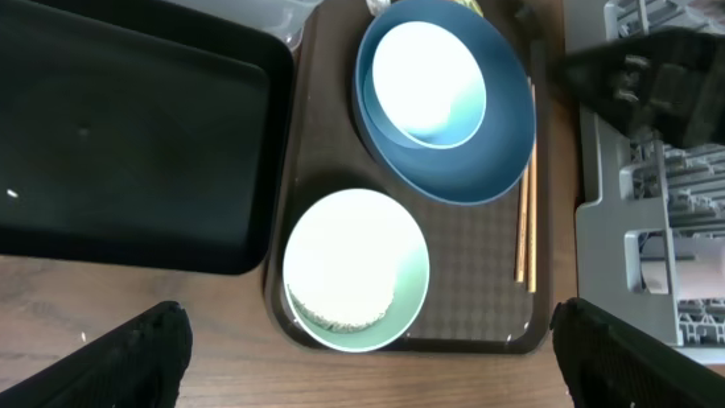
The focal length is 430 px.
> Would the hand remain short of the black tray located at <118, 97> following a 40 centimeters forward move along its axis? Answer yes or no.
no
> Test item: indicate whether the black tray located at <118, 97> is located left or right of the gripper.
left
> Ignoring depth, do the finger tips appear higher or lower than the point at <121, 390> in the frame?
higher
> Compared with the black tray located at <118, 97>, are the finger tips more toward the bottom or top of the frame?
bottom
